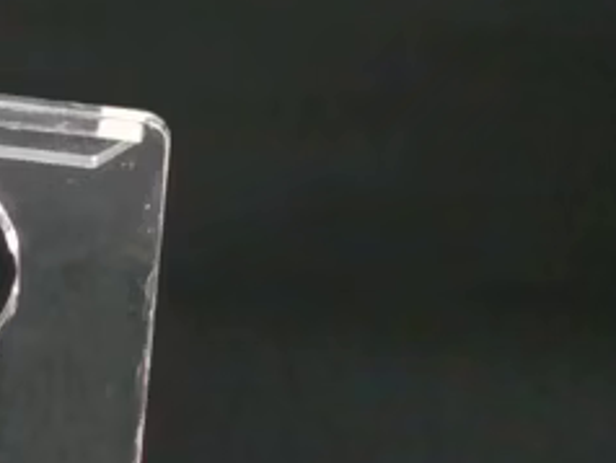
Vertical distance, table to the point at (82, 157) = 7.3 inches
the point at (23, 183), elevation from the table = 7.3 inches
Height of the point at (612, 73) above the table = 0.0 inches
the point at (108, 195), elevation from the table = 7.3 inches
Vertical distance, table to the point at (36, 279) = 7.3 inches
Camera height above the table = 14.2 inches
